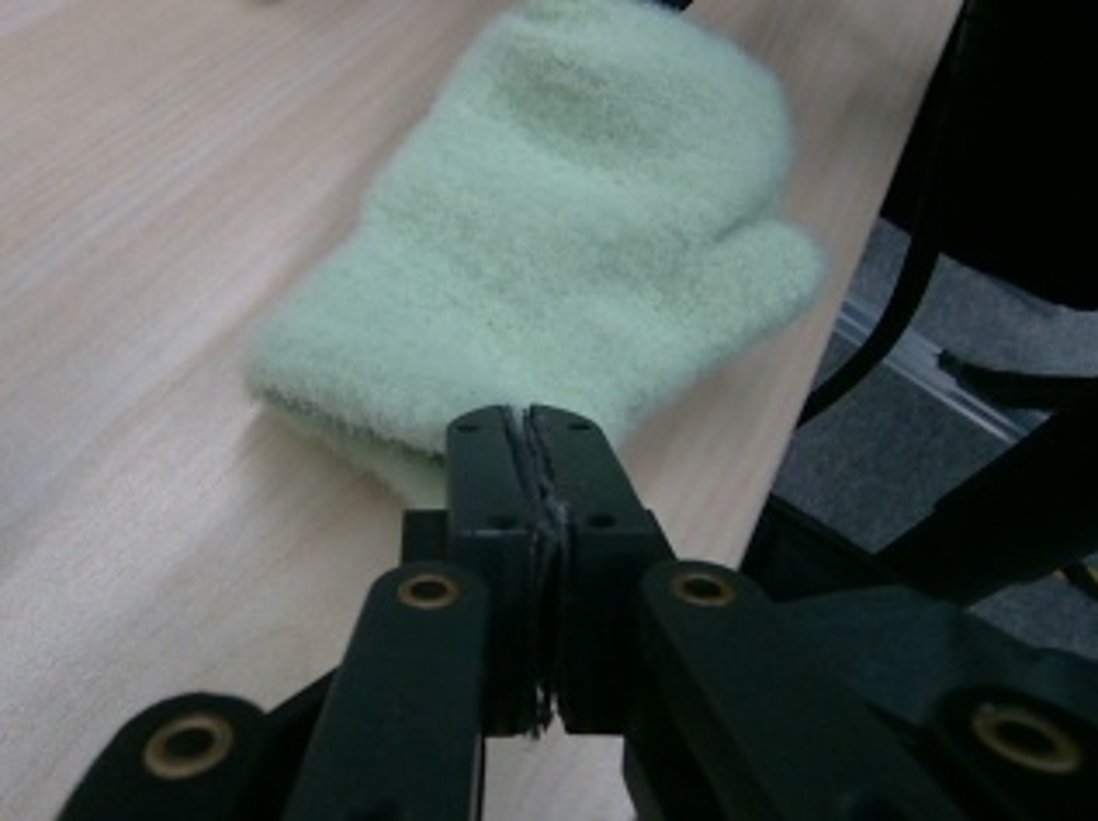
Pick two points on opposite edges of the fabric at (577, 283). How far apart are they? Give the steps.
Real size ≈ 7.2 cm
Edges: (402, 150), (697, 375)
Apparent size = √((697 − 402)² + (375 − 150)²) = 371 px
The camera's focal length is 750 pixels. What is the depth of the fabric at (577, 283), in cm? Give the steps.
Distance from the camera = focal length × real size ÷ apparent size = 750 × 7.2 ÷ 371 = 14.6 cm
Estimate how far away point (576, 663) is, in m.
0.074
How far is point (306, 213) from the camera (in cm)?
16.1
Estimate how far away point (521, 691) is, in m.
0.075
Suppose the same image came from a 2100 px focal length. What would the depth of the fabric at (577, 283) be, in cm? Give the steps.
Distance from the camera = focal length × real size ÷ apparent size = 2100 × 7.2 ÷ 371 = 40.8 cm
